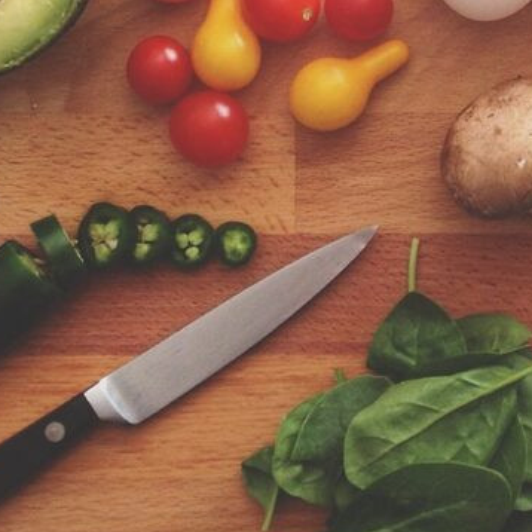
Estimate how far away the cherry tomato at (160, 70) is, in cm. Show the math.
Edges: (160, 35), (160, 105)
Real span: about 2.2 cm
Span in the image = 105 - 35 = 70 px
Focal length: about 1520 px
Distance from the camera = focal length * real span / span in the image = 1520 * 2.2 / 70 = 47.8 cm
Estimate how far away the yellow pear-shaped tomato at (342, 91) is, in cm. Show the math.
Edges: (289, 93), (408, 62)
Real span: about 3.9 cm
Span in the image = sqrt((408 - 289)^2 + (93 - 62)^2) = 123 px
Distance from the camera = focal length * real span / span in the image = 1520 * 3.9 / 123 = 48.2 cm
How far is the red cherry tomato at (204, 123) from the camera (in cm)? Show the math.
Edges: (168, 127), (250, 127)
Real span: about 2.6 cm
Span in the image = 250 - 168 = 82 px
Distance from the camera = focal length * real span / span in the image = 1520 * 2.6 / 82 = 48.2 cm
